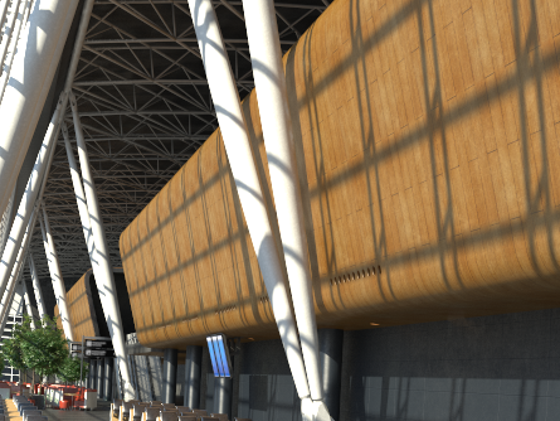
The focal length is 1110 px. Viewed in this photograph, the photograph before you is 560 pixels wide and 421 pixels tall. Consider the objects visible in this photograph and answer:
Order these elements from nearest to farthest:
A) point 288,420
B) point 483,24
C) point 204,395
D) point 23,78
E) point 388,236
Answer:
point 483,24 → point 388,236 → point 23,78 → point 288,420 → point 204,395

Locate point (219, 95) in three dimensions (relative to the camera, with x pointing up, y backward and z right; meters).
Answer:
(2.40, -24.19, -1.28)

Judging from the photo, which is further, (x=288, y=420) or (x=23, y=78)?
(x=288, y=420)

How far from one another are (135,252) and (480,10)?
33.0 metres

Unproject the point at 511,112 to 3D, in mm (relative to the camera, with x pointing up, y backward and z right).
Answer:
(1114, -13159, 2690)

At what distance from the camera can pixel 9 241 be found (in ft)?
169

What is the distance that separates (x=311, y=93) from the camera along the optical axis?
795 inches

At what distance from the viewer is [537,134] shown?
1262 cm

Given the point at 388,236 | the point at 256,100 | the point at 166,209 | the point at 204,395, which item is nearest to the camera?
the point at 388,236

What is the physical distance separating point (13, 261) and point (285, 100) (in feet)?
109

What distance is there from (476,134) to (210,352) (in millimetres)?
21176

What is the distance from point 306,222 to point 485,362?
5026mm

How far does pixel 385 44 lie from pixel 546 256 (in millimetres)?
4956

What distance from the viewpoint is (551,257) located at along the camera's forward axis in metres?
12.7

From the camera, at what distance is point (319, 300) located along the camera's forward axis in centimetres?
2176

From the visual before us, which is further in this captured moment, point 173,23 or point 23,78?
point 173,23

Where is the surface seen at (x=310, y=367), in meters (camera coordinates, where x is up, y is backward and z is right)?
(-3.04, -21.48, 0.59)

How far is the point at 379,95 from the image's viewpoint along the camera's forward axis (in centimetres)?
1707

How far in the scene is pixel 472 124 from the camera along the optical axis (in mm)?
14171

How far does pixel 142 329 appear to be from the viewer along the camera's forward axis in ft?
155

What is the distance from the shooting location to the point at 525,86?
1276 cm

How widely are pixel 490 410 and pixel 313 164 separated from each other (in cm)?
568

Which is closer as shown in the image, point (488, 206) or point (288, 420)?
point (488, 206)
